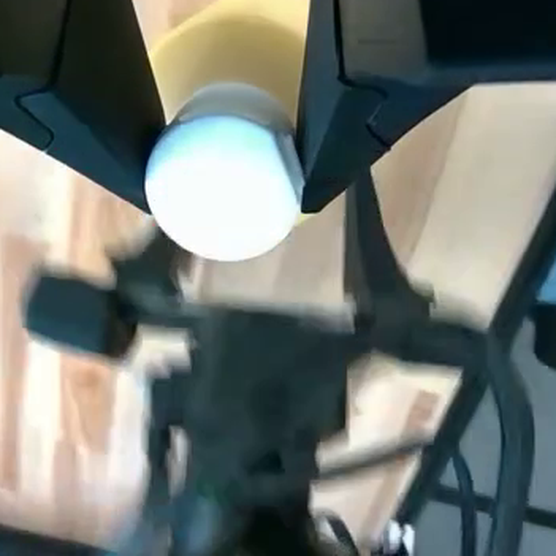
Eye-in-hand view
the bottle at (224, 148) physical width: 2.7 cm
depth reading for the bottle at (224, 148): 8.6 cm
